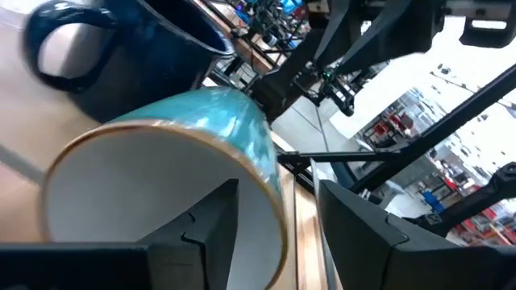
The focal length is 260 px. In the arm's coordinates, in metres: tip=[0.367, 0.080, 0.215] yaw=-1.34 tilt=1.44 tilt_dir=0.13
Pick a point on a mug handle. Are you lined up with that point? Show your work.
Mug handle: at (58, 13)
Spot straight below the gripper: (179, 287)
Offset right in the picture ~ -0.127 m
Offset up in the picture ~ 0.058 m
Picture right, in the arm's axes = (cos(yaw), sin(yaw)) = (cos(-1.34), sin(-1.34)) = (0.229, -0.973)
Picture up, in the arm's axes = (-sin(yaw), cos(yaw)) = (0.973, 0.229)
Move = offset right * picture right + offset up * picture up = -0.127 * (0.229, -0.973) + 0.058 * (0.973, 0.229) = (0.027, 0.137) m
Target = tip + move = (0.367, 0.080) + (0.027, 0.137) = (0.394, 0.217) m
Length of the move = sqrt(0.027**2 + 0.137**2) = 0.140 m
Lined up (within 0.02 m)? 0.140 >= 0.02, so no
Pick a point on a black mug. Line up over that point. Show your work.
Black mug: at (147, 49)
Spot straight below the gripper: (179, 287)
Offset right in the picture ~ -0.087 m
Offset up in the picture ~ 0.074 m
Picture right, in the arm's axes = (cos(yaw), sin(yaw)) = (cos(-1.34), sin(-1.34)) = (0.229, -0.973)
Picture up, in the arm's axes = (-sin(yaw), cos(yaw)) = (0.973, 0.229)
Move = offset right * picture right + offset up * picture up = -0.087 * (0.229, -0.973) + 0.074 * (0.973, 0.229) = (0.052, 0.102) m
Target = tip + move = (0.367, 0.080) + (0.052, 0.102) = (0.419, 0.182) m
Length of the move = sqrt(0.052**2 + 0.102**2) = 0.114 m
Lined up already (within 0.02 m)? 0.114 >= 0.02, so no
